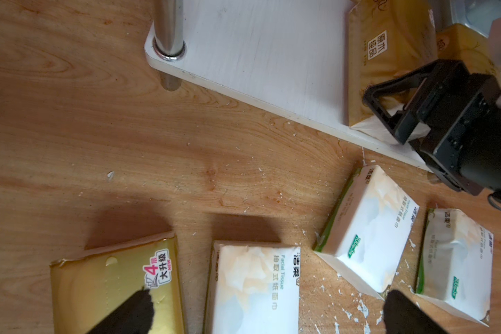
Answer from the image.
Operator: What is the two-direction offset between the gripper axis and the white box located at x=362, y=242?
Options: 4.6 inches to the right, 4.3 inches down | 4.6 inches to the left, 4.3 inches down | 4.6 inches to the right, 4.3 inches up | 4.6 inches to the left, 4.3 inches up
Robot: 4.6 inches to the right, 4.3 inches down
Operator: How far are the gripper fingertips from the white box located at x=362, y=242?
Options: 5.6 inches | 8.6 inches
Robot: 8.6 inches
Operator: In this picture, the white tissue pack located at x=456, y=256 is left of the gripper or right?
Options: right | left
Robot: right
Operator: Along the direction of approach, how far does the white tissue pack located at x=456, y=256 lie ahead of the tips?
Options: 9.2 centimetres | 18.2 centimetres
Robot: 18.2 centimetres
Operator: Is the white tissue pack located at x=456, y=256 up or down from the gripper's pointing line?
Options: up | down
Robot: down
